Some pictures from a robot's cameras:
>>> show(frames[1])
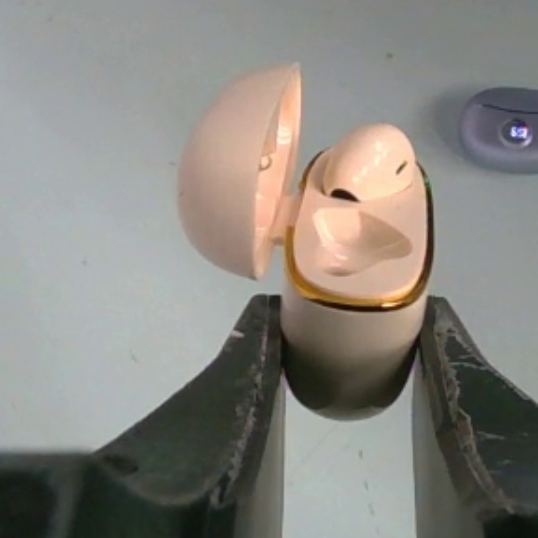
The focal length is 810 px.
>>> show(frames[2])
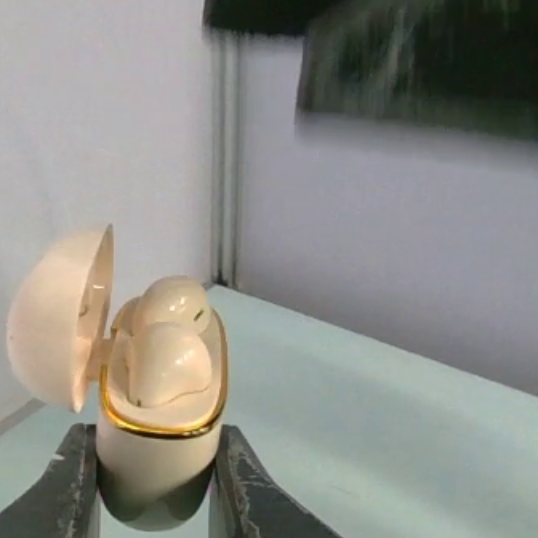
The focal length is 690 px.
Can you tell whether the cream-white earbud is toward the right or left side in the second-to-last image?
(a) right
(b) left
a

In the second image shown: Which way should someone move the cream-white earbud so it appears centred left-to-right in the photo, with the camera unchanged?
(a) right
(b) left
a

